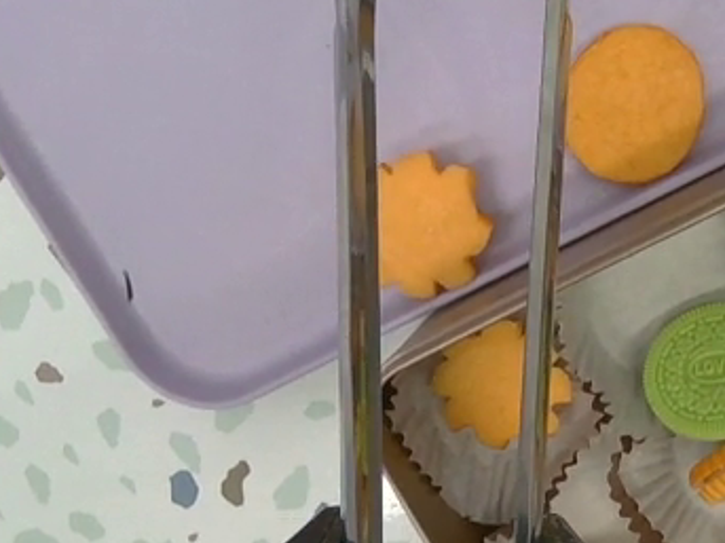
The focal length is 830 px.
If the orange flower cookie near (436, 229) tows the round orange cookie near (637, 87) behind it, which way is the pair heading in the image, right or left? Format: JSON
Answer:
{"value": "left"}
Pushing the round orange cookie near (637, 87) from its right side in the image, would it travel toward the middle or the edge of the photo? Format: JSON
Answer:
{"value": "the middle"}
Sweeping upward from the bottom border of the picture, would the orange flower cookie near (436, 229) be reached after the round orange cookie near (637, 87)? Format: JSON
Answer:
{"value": "no"}
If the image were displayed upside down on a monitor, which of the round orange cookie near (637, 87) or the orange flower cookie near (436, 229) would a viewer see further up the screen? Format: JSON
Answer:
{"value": "the orange flower cookie"}
